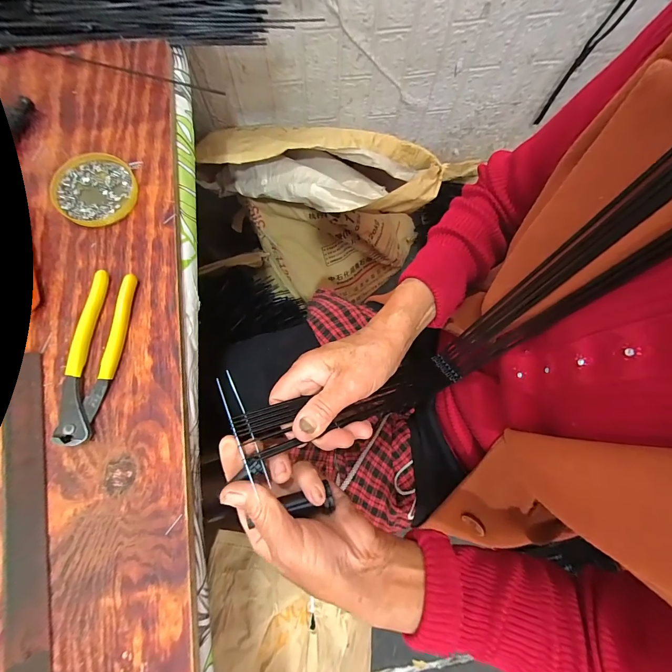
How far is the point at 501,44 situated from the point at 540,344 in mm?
833

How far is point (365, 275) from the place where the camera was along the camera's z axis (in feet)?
3.595

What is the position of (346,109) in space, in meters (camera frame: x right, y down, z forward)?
(0.028, -0.579, 0.822)

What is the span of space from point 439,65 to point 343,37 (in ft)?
0.774

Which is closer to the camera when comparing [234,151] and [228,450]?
[228,450]

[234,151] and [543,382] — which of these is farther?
[234,151]

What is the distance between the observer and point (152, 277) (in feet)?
1.112

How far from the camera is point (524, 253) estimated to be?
223 mm

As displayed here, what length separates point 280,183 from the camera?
2.005ft

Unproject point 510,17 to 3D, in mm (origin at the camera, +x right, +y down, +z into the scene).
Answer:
(358, -652, 659)

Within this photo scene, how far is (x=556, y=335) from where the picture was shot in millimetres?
220

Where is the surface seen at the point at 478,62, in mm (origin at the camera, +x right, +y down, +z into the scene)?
(330, -632, 745)

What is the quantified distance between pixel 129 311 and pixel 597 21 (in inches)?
41.58

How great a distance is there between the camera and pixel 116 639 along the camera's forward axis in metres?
0.264

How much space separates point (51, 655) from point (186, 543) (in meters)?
0.124

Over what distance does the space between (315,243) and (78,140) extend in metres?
0.616

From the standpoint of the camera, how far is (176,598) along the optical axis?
0.895 feet

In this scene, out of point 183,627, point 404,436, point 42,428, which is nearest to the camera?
point 183,627

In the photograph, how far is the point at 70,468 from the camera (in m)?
0.292

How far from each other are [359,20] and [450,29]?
0.196 m

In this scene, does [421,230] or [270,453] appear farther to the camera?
[421,230]

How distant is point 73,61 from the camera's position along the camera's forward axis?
1.334 ft

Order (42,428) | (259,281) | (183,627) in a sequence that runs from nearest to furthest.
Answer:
1. (183,627)
2. (42,428)
3. (259,281)
